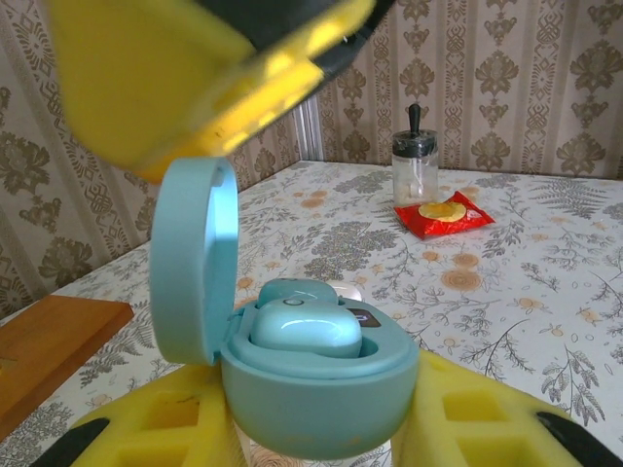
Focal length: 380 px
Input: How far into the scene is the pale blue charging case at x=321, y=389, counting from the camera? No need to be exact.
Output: 6 cm
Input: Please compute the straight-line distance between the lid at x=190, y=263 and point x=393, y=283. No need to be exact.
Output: 37 cm
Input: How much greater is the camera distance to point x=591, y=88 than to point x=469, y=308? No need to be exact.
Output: 23 cm
